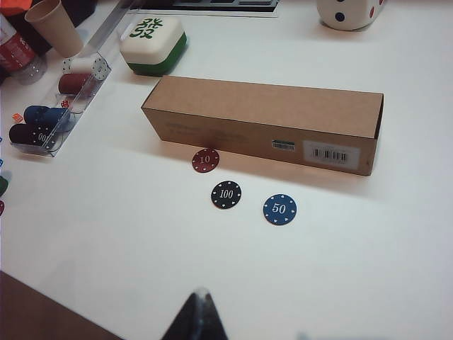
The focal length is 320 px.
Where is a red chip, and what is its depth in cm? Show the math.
Position in the image: (205, 159)
Edge pixels: (194, 168), (218, 152)
Size in pixels = √((218 - 194)² + (168 - 152)²) = 29 px
True size ≈ 3.9 cm
Depth = focal length · true size / size in pixels = 320 · 3.9 / 29 = 43.0 cm
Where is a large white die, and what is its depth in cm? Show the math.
Position in the image: (347, 10)
Edge pixels: (319, 15), (378, 15)
Size in pixels = 378 - 319 = 59 px
True size ≈ 8.9 cm
Depth = focal length · true size / size in pixels = 320 · 8.9 / 59 = 48.3 cm
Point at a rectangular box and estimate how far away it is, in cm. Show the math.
Position in the image: (262, 121)
Edge pixels: (146, 98), (378, 135)
Size in pixels = √((378 - 146)² + (135 - 98)²) = 235 px
True size ≈ 29.0 cm
Depth = focal length · true size / size in pixels = 320 · 29.0 / 235 = 39.5 cm
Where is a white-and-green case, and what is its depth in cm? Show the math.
Position in the image: (152, 42)
Edge pixels: (119, 46), (185, 46)
Size in pixels = 185 - 119 = 66 px
True size ≈ 11.0 cm
Depth = focal length · true size / size in pixels = 320 · 11.0 / 66 = 53.3 cm
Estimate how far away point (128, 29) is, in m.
0.607
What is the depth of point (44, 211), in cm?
45.8
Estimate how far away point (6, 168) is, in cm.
52.9
